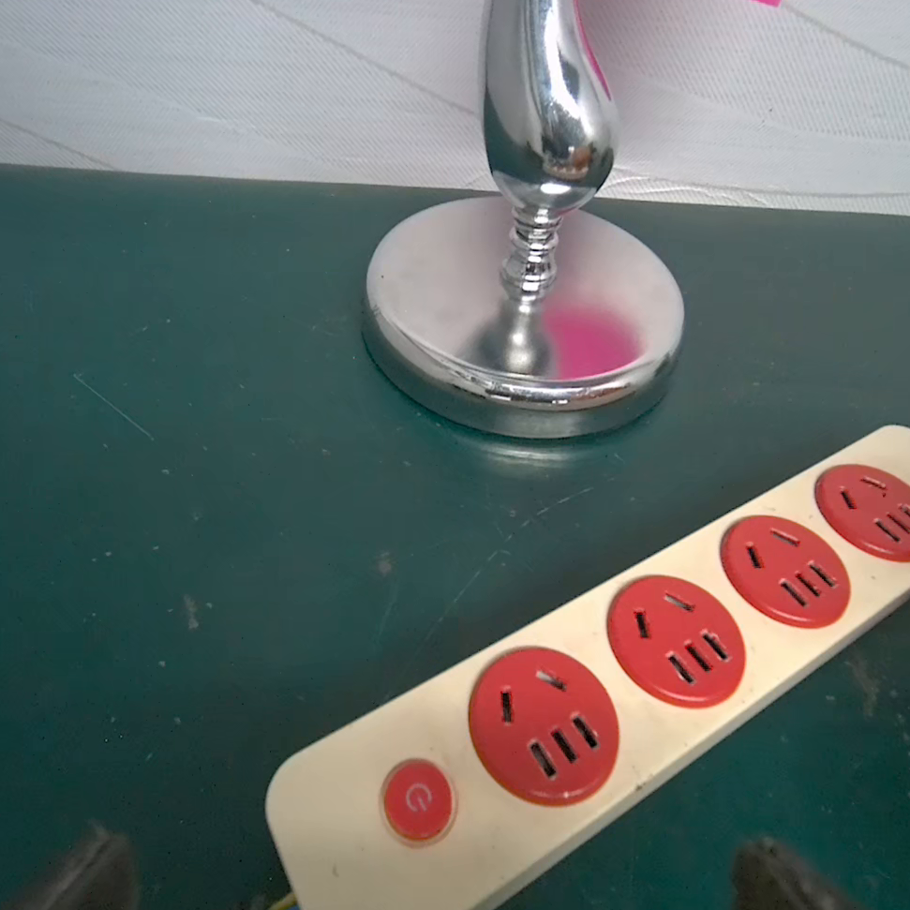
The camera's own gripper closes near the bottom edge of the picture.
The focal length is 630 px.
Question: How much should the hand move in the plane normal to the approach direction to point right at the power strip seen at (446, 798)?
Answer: 3 mm right and 26 mm down

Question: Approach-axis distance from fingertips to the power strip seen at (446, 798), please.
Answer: about 35 mm

